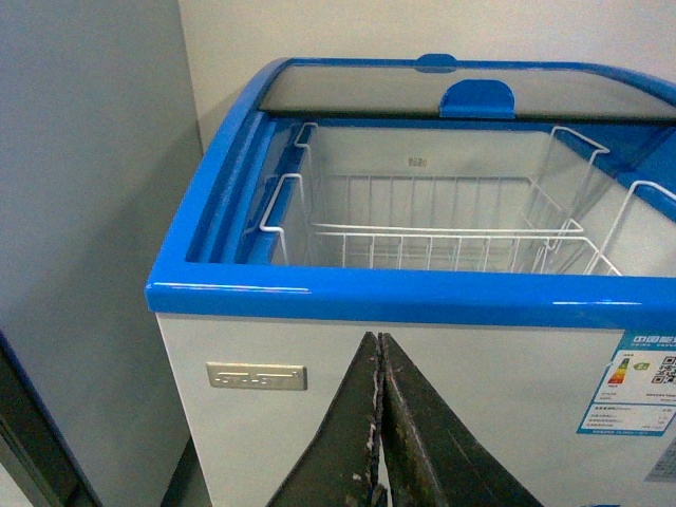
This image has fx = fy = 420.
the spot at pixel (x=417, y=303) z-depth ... 25.7 centimeters
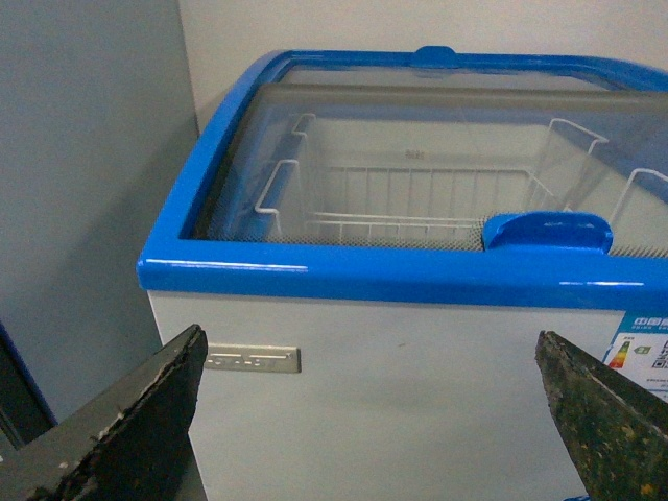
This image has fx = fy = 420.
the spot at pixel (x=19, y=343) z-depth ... 43.4 centimeters
